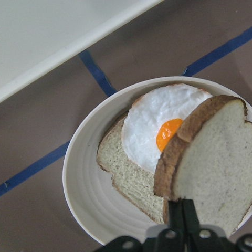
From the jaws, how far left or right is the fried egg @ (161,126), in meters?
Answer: left by 0.013 m
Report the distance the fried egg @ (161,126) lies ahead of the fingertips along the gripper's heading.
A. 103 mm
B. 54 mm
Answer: B
